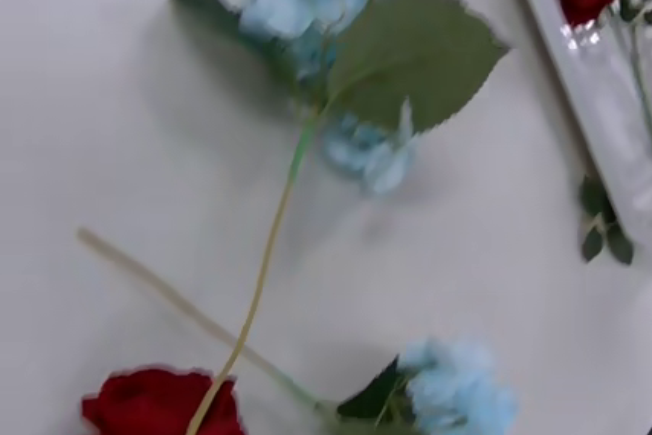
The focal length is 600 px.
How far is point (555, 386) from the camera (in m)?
0.552
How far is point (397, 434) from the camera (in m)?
0.310
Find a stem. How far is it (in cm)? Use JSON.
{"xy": [306, 135], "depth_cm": 40.5}
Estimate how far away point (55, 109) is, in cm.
31.6
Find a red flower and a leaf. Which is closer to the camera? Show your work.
Red flower: pixel (141, 426), depth: about 25.7 cm
Leaf: pixel (434, 54), depth: about 34.0 cm
Comparison: 25.7 < 34.0
Closer: red flower
